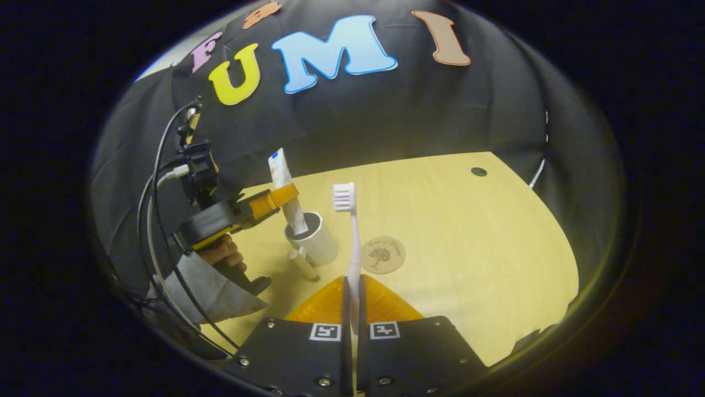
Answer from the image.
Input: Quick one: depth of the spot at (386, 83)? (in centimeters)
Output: Around 40.9 centimeters.
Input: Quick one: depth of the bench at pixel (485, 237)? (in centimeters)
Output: Around 29.4 centimeters.
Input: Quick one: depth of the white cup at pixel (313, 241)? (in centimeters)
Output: Around 30.0 centimeters.
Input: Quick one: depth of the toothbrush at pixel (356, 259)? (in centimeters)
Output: Around 14.8 centimeters.
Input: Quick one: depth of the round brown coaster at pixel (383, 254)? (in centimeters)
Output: Around 33.7 centimeters.
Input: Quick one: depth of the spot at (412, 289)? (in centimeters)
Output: Around 26.2 centimeters.
